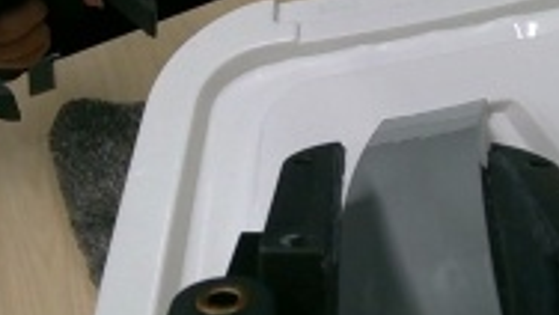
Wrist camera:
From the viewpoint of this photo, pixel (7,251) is 448 millimetres away.
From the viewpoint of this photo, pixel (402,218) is 85 millimetres away.
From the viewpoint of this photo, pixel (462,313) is 75 millimetres away.
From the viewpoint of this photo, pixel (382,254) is 83 millimetres away.
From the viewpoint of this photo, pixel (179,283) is 152 millimetres away.
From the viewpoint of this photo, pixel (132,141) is 439 millimetres away.
